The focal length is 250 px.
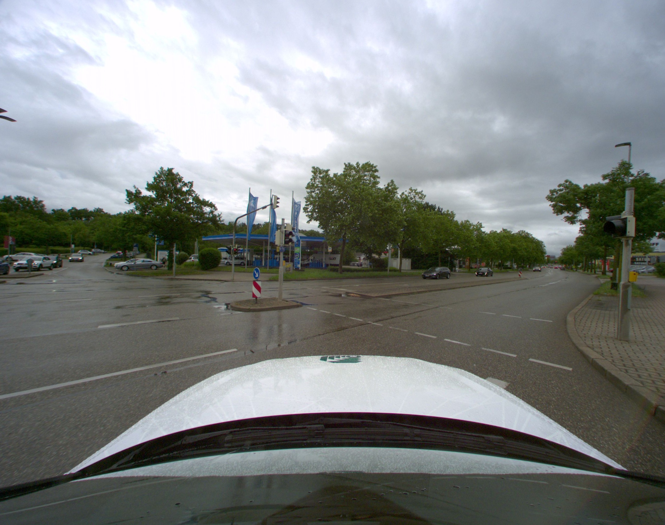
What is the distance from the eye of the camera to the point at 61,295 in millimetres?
10038

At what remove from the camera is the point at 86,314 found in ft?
22.1

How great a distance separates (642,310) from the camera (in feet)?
27.6

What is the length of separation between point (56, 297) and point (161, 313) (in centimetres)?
632

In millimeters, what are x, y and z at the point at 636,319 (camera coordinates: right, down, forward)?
(8019, 1551, 6658)

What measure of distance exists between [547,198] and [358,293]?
2283 centimetres

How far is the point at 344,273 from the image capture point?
94.1ft

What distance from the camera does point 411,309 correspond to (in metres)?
8.42

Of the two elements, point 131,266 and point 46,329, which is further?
point 131,266

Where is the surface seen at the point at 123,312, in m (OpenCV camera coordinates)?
(-6.07, 1.43, 7.05)

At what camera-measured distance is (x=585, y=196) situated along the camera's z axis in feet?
70.3

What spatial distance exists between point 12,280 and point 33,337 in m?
18.7

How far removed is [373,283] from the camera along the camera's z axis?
19.6 meters

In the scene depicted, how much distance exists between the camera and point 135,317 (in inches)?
256

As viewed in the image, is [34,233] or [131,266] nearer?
[131,266]

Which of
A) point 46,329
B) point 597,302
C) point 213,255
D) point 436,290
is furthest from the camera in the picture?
point 213,255

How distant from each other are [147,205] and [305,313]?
80.9 ft

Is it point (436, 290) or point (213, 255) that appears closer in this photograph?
point (436, 290)

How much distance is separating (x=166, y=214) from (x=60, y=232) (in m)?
56.8

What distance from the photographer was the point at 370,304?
941 centimetres

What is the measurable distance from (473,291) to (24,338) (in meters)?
17.6

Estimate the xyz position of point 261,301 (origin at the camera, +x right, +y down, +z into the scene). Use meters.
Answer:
(-2.75, 1.45, 9.06)

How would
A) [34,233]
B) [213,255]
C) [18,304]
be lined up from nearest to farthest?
[18,304] → [213,255] → [34,233]
